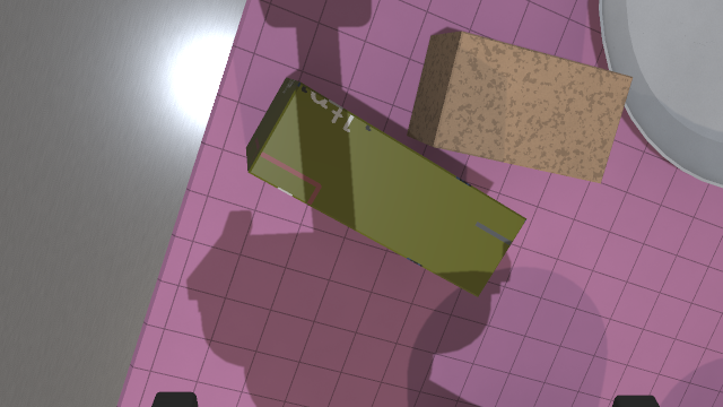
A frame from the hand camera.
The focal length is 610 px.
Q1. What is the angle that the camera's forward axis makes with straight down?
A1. 17°.

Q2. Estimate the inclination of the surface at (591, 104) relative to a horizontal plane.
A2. 0°.

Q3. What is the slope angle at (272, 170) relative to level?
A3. 0°.

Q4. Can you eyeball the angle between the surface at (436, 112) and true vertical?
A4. 1°.

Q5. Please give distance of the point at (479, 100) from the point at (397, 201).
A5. 6 cm.

